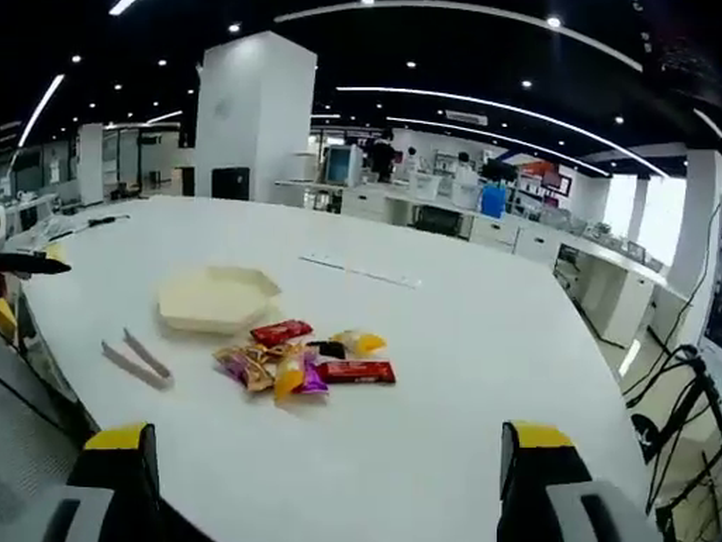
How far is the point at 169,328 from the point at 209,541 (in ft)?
1.082

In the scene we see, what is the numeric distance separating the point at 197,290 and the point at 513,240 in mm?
2373

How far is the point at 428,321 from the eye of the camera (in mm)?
511

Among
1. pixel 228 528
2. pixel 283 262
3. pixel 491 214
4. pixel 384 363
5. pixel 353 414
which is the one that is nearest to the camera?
pixel 228 528

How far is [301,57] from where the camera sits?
9.931ft

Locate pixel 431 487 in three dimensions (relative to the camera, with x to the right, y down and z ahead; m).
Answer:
(0.070, 0.192, 0.212)

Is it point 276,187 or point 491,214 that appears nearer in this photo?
point 491,214

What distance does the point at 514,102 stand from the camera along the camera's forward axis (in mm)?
4144

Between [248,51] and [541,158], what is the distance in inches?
248.89

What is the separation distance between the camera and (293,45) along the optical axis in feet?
9.235

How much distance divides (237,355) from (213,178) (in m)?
3.060

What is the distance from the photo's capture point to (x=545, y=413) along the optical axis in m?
0.308

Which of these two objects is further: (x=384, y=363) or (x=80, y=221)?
(x=80, y=221)

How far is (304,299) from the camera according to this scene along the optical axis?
53.5 cm

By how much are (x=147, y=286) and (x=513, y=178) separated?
6.083 metres

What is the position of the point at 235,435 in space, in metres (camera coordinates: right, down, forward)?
(-0.119, 0.159, 0.238)

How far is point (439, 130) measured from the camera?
19.859ft

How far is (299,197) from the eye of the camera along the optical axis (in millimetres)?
3809

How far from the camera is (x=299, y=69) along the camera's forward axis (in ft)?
10.102

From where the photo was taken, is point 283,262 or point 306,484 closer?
point 306,484

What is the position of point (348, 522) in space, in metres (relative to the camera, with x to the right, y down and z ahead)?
(-0.004, 0.197, 0.173)

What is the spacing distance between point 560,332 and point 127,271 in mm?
987

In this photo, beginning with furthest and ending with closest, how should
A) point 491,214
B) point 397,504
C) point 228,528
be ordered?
1. point 491,214
2. point 397,504
3. point 228,528
